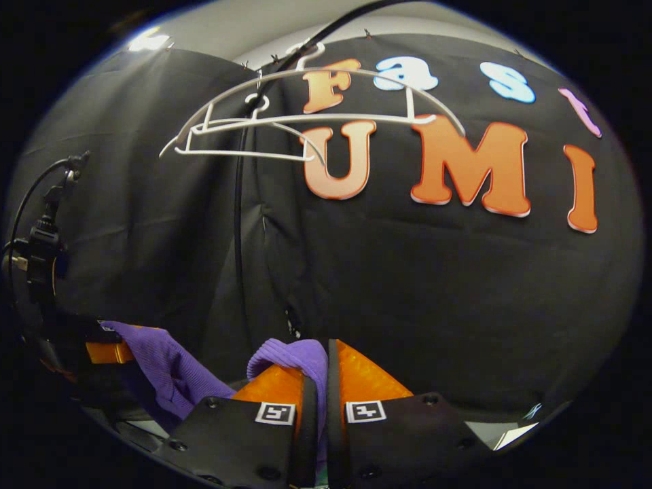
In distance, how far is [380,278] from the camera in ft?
2.416

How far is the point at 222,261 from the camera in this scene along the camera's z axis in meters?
0.860

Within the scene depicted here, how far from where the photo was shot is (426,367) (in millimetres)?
662

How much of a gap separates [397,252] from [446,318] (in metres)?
0.310

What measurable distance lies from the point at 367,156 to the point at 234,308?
0.901 meters

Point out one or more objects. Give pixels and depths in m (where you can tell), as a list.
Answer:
- purple garment (290,356): 0.101 m
- white hangers (306,117)

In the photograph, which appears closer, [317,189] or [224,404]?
[224,404]

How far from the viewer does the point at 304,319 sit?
3.512ft

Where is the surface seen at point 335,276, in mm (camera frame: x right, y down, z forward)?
(40, 144, 863)

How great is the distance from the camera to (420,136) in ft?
1.822

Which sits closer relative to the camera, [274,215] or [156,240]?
[156,240]

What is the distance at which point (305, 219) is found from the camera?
90.9 cm

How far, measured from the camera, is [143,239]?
1.942ft

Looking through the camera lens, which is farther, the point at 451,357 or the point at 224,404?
the point at 451,357

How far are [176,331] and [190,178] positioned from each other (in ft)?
2.382

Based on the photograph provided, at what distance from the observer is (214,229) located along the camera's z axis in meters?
0.820

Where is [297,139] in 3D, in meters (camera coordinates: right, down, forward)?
(-0.118, -0.517, 0.837)

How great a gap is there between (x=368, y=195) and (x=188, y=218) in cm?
68.2
